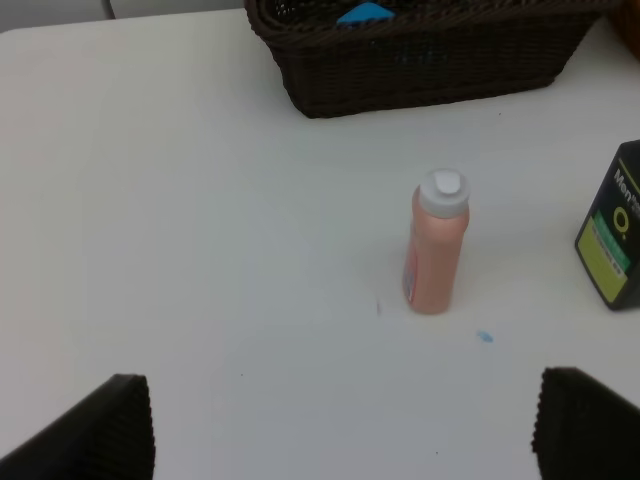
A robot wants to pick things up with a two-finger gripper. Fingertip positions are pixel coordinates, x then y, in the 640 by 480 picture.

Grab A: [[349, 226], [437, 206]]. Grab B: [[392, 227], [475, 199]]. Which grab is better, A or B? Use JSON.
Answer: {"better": "B", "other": "finger_hits_object"}

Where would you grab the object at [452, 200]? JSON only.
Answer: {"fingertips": [[391, 214], [487, 228]]}

